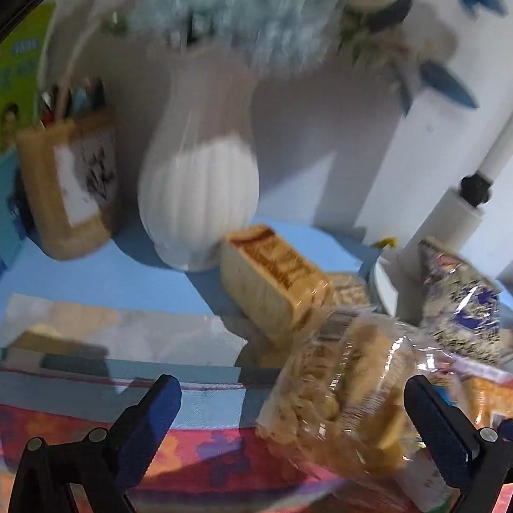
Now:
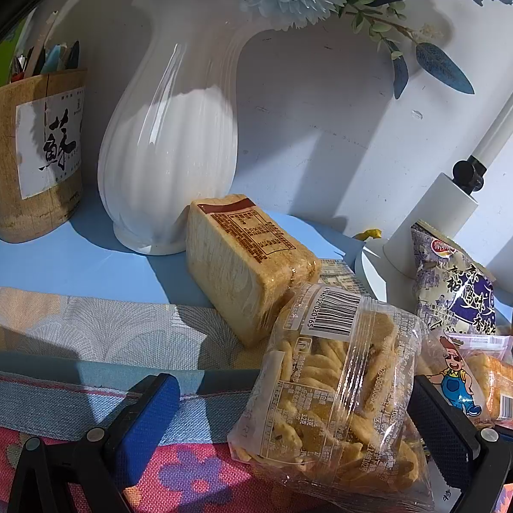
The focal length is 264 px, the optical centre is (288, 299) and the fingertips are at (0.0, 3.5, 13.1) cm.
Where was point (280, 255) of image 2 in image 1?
[303, 280]
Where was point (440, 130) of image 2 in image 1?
[449, 143]
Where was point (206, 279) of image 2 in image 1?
[241, 295]
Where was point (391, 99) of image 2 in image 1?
[400, 117]
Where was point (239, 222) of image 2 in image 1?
[266, 253]
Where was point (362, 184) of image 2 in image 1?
[379, 197]
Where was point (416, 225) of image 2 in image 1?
[423, 242]
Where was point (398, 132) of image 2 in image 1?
[408, 147]
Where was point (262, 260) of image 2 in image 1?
[289, 287]
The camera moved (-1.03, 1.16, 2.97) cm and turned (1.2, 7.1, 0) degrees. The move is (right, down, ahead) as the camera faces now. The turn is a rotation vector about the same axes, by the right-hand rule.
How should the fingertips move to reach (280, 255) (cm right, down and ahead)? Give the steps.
Same point in image 1: (303, 280)
Lens distortion: small
With the camera's turn undone = (303, 280) rotated by (-1.2, -7.1, 0) degrees = (270, 286)
Parallax in y = 286 − 255 = 31 px
Pixels from centre = 286 − 299 = -13 px
Depth = (focal length × move down − pixels from centre × move ahead) ÷ parallax = (264 × 1.16 − (-13) × 2.97) ÷ 31 = (306.24 − (-38.61)) ÷ 31 = 344.85 ÷ 31 = 11.1 cm
Right of the camera = (x − centre x) × depth ÷ focal length = (280 − 288) × 11.1 ÷ 264 = -0.3 cm
Down from the camera = (y − centre y) × depth ÷ focal length = (255 − 299) × 11.1 ÷ 264 = -1.8 cm
Offset = (right, down, depth) − fingertips = (-0.3, -1.8, 11.1) − (0.0, 3.5, 13.1) = (-0.3, -5.3, -2.0) cm
Would closing now pinch that exact spot? no
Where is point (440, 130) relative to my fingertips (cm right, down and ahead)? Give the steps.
Same point in image 1: (449, 143)
Lens distortion: large, but it has little effect on this depth
With the camera's turn undone = (449, 143) rotated by (-1.2, -7.1, 0) degrees = (406, 160)
Parallax in x = 406 − 440 = -34 px
Pixels from centre = 406 − 288 = 118 px
Depth = (focal length × move right − pixels from centre × move ahead) ÷ parallax = (264 × (-1.03) − 118 × 2.97) ÷ (-34) = (-271.92 − 350.46) ÷ (-34) = -622.38 ÷ (-34) = 18.3 cm
Right of the camera ≈ 14.5 cm
Down from the camera ≈ -16.2 cm
Offset = (right, down, depth) − fingertips = (14.5, -16.2, 18.3) − (0.0, 3.5, 13.1) = (14.5, -19.7, 5.2) cm
Would closing now pinch that exact spot? no
